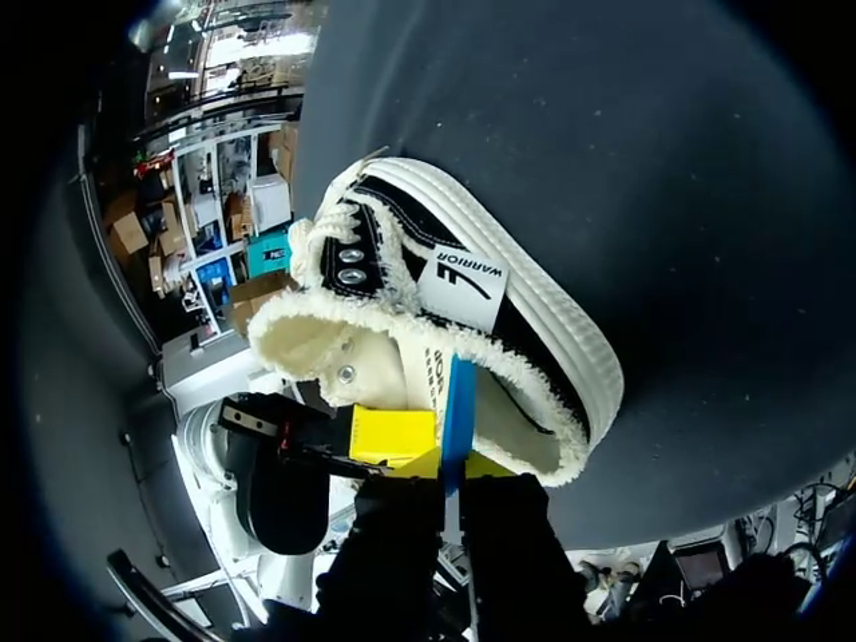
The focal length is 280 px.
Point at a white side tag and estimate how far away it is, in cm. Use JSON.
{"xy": [462, 284], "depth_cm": 11.1}
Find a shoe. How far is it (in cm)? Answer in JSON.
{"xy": [411, 210], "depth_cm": 13.7}
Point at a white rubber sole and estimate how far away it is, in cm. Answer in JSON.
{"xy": [578, 344], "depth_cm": 10.6}
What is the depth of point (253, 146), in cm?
127.8
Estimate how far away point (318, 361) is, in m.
0.142
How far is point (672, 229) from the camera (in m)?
0.077
